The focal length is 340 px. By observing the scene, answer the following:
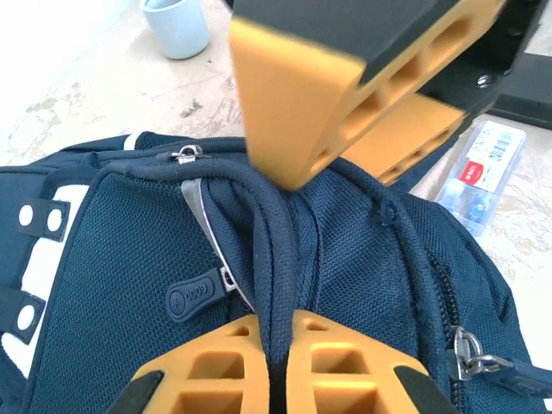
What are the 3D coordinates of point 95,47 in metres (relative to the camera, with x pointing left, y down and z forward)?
(0.293, -0.262, 0.551)

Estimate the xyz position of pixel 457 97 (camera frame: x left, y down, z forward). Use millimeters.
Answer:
(-59, -35, 107)

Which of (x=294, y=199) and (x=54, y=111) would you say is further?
(x=54, y=111)

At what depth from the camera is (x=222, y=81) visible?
438mm

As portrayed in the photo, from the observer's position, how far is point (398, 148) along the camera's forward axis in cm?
11.6

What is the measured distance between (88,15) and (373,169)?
668 mm

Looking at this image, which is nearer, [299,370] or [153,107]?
[299,370]

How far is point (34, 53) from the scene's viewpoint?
513mm

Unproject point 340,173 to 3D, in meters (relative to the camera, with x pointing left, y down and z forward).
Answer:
(-0.021, -0.011, 0.108)

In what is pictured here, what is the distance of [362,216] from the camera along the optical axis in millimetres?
103

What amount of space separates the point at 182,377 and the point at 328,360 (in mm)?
30

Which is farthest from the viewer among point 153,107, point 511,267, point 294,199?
point 153,107

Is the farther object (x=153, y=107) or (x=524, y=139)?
(x=153, y=107)

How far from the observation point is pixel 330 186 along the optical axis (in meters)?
0.106

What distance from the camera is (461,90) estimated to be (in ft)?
0.346

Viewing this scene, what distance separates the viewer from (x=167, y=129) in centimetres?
40.2

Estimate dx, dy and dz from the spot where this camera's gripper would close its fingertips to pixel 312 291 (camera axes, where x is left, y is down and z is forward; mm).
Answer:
(-9, -10, 3)

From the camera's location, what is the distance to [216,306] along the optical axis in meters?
0.105

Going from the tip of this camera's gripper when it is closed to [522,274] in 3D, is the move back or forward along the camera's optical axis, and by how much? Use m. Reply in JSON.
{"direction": "forward", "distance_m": 0.149}

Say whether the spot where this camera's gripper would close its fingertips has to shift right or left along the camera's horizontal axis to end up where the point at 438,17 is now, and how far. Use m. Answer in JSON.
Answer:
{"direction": "right", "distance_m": 0.024}

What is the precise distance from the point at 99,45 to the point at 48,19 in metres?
0.076

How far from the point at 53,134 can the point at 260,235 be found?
1.531ft

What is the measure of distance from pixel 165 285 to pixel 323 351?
6.1 centimetres

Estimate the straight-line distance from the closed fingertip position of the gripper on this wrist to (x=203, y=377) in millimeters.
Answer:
28

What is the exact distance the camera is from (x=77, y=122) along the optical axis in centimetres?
44.3

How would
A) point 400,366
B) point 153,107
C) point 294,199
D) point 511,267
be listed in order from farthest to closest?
1. point 153,107
2. point 511,267
3. point 294,199
4. point 400,366

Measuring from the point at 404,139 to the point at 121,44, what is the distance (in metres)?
0.570
